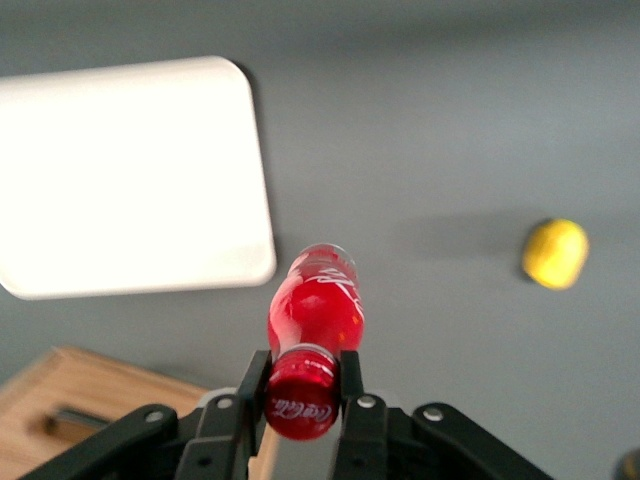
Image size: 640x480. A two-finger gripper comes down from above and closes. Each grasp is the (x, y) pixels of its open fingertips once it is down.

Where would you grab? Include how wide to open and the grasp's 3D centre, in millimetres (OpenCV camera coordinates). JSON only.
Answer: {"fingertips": [[533, 282], [567, 215]], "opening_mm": 90, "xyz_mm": [269, 12, 457]}

